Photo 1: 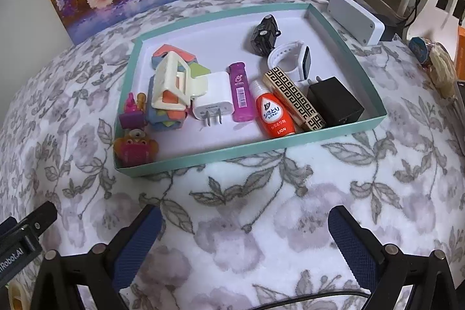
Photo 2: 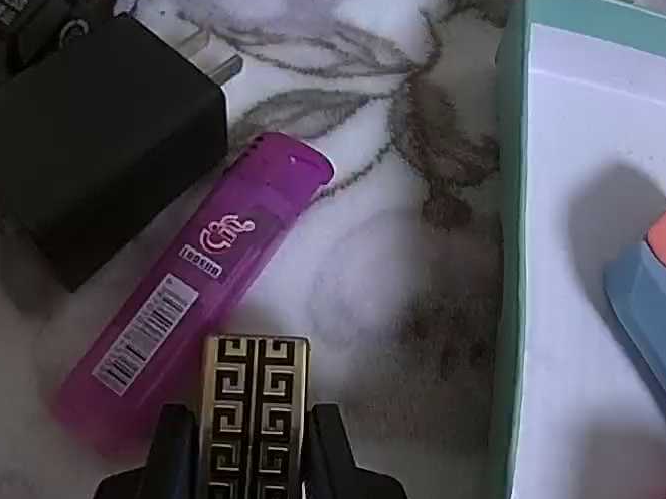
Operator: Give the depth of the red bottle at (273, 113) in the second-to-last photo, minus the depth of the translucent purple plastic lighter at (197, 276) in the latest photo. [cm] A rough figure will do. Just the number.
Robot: 6
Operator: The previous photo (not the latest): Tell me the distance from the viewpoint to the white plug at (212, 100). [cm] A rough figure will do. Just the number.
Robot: 19
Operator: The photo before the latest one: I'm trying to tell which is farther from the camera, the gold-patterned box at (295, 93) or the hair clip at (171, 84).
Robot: gold-patterned box
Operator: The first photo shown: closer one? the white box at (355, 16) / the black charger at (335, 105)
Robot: black charger
